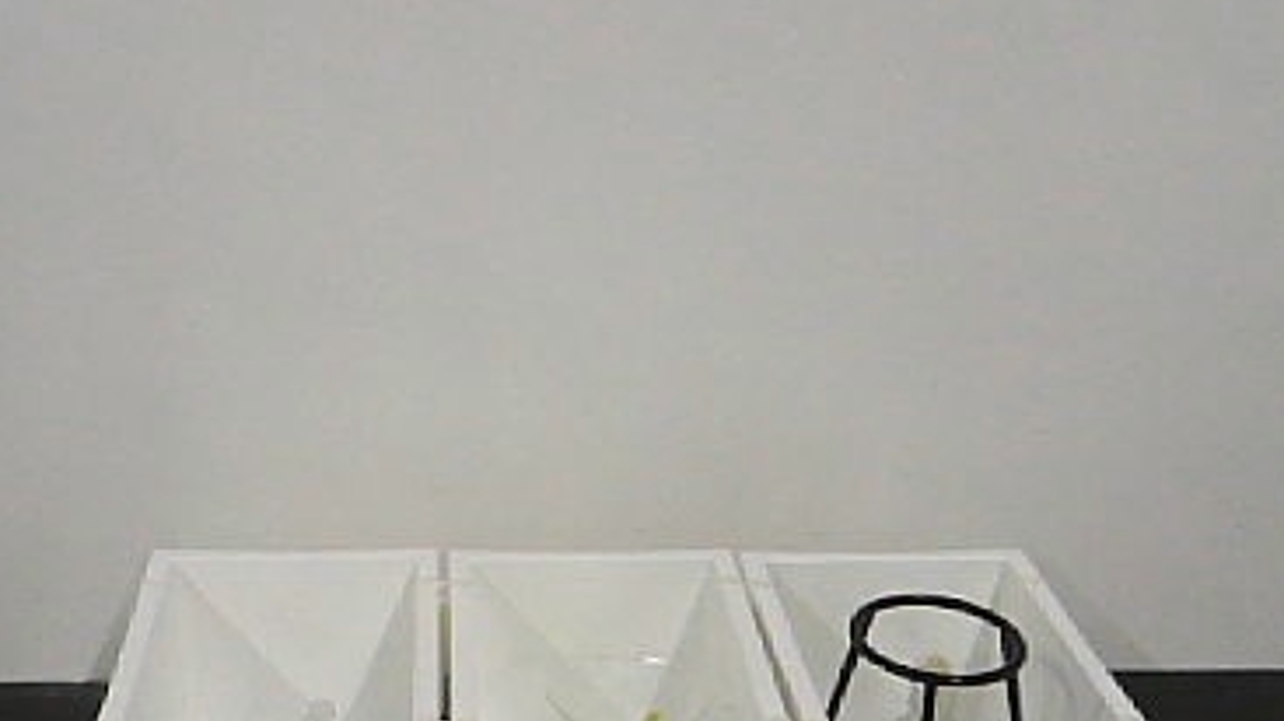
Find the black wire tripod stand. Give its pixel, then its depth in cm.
(862, 656), 92.5 cm
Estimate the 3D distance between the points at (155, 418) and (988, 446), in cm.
46.6
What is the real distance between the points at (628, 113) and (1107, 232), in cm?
27.0
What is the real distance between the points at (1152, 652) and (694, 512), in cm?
29.9
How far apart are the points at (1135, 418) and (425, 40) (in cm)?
44.8
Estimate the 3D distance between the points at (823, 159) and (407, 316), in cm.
23.5
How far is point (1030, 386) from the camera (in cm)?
95.7
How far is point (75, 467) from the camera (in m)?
0.961
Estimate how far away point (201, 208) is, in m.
0.904
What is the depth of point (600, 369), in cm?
94.8
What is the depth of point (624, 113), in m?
0.890
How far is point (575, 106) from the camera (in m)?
0.889
